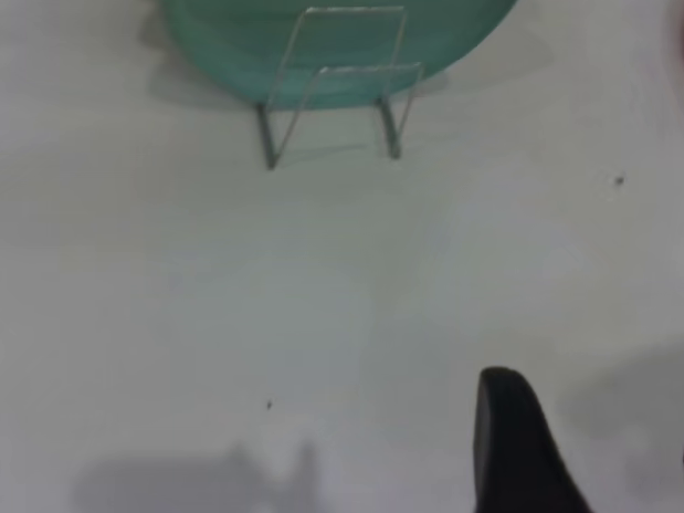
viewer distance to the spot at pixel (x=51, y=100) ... 0.425m
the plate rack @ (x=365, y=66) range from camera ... 0.428m
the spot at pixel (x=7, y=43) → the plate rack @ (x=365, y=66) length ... 0.224m
